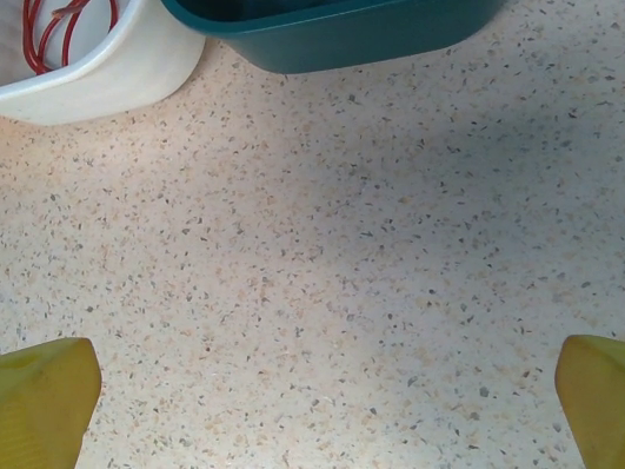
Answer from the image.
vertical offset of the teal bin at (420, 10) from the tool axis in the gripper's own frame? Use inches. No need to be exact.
Up by 2 inches
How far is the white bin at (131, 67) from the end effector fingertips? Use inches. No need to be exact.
Around 7 inches
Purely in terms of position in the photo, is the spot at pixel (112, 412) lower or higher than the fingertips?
Lower
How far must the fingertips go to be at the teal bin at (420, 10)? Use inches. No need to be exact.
Around 5 inches
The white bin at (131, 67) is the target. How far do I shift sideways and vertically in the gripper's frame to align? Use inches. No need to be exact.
Left by 4 inches; up by 1 inch
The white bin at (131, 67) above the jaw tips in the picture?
Yes
